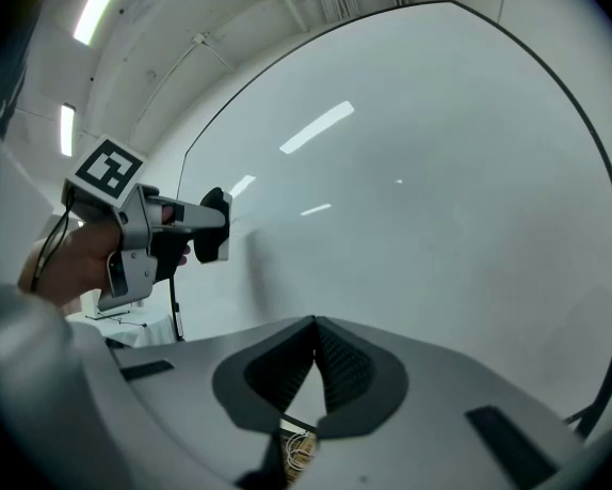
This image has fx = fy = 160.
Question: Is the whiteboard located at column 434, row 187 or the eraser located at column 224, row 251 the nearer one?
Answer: whiteboard

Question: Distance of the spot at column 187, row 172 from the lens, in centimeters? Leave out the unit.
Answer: 59.1

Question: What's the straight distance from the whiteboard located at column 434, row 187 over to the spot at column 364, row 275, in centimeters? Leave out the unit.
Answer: 11.6

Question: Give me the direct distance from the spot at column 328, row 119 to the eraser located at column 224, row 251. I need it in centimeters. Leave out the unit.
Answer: 24.3

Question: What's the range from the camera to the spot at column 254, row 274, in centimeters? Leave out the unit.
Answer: 26.3

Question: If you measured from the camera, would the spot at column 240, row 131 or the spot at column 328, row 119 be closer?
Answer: spot at column 328, row 119

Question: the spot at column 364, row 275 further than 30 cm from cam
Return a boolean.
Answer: False

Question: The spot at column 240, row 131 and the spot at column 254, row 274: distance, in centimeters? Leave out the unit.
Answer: 35.1

